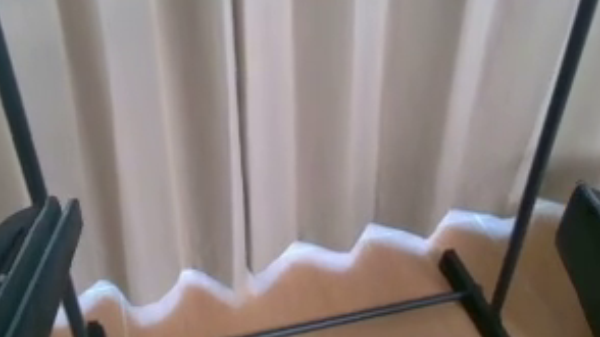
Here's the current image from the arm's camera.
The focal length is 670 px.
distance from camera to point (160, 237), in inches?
The distance between the lens and point (160, 237) is 50.2 in.

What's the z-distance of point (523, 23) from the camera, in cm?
Point (523, 23) lies at roughly 126.8 cm from the camera.

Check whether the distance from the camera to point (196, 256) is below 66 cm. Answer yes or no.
no

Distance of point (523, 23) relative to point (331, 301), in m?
The vector from point (331, 301) to point (523, 23) has a length of 0.640 m.

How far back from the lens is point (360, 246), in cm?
Relative to the camera, point (360, 246) sits at a depth of 150.7 cm.

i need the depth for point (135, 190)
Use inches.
Point (135, 190) appears at a camera distance of 46.3 in.

